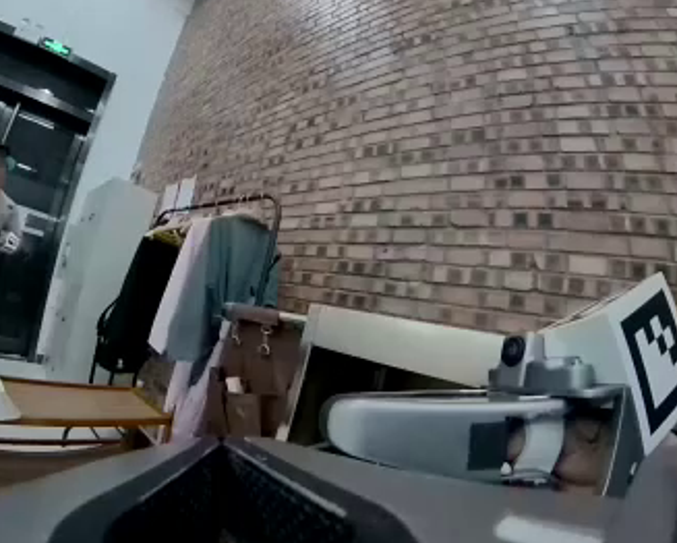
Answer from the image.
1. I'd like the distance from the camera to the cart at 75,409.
About 59 cm
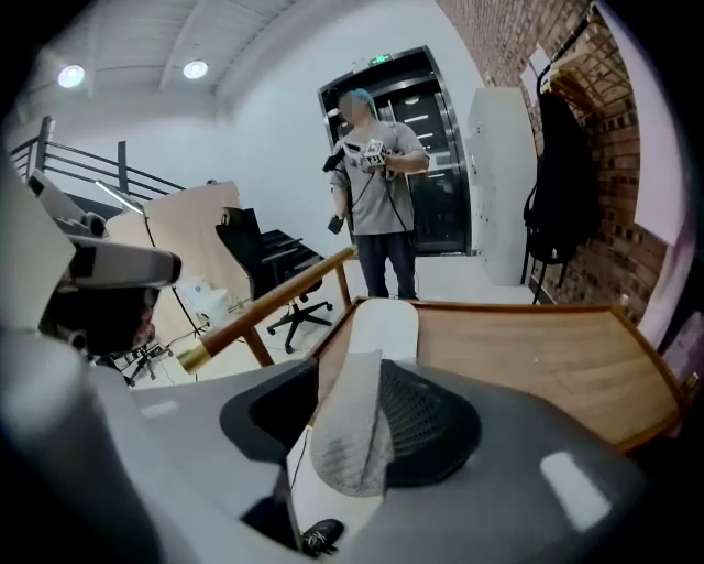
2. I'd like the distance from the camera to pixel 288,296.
About 24 cm
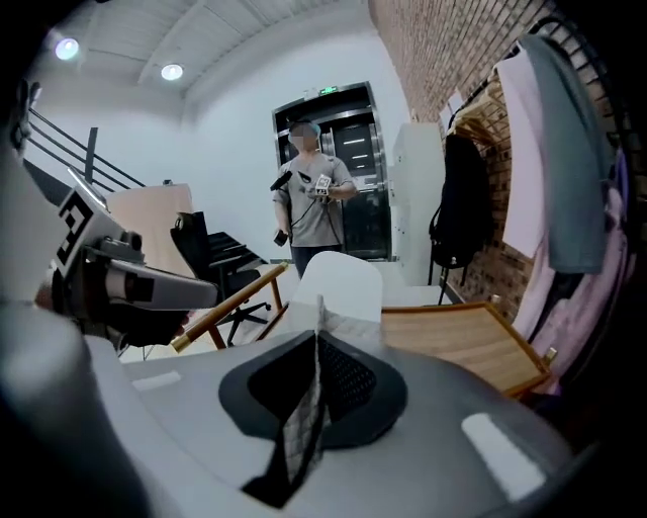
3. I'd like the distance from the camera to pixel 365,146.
About 229 cm
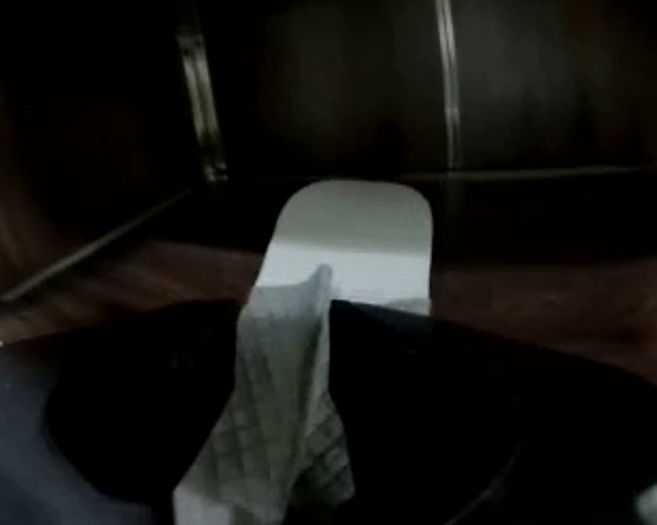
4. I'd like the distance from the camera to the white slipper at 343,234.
About 22 cm
